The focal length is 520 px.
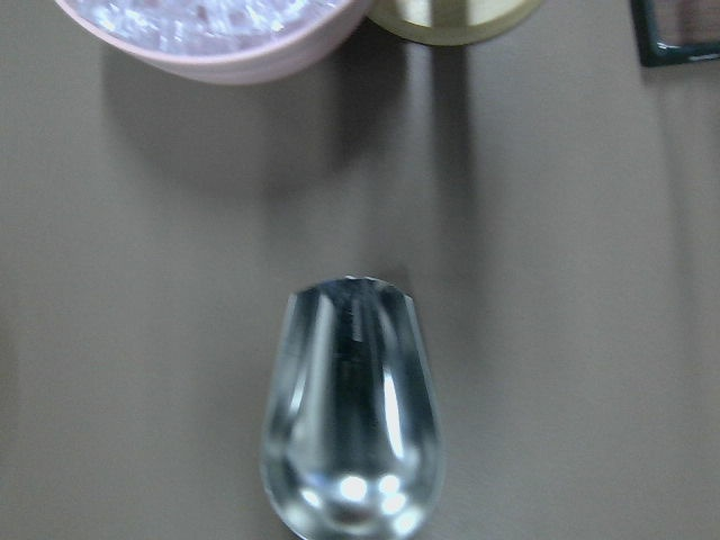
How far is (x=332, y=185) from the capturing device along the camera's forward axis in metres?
0.334

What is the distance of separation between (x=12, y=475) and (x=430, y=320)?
286 mm

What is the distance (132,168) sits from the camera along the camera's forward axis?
34.3 centimetres

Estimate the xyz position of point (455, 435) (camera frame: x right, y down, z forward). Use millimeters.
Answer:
(57, 103, 319)

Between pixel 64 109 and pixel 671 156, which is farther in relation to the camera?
pixel 64 109

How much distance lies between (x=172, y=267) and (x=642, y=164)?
305mm

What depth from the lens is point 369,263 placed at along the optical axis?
0.329 metres

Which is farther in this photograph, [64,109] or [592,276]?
[64,109]

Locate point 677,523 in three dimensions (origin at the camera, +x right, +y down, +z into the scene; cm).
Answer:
(18.9, 15.3, 30.9)

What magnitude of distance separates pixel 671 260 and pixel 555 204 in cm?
7.8

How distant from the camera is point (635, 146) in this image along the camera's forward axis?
0.325 metres

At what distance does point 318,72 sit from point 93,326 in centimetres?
22.1

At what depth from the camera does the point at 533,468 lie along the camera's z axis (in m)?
0.315

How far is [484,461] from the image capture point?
0.317 meters

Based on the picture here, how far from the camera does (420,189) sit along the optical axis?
1.086 ft

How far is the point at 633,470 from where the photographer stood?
312 mm

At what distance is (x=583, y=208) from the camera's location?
32.5cm

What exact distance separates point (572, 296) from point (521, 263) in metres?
0.037

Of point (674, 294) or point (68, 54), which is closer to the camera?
point (674, 294)

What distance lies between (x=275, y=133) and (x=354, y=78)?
0.207ft

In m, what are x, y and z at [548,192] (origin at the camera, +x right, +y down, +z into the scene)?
(0.117, -0.047, 0.327)
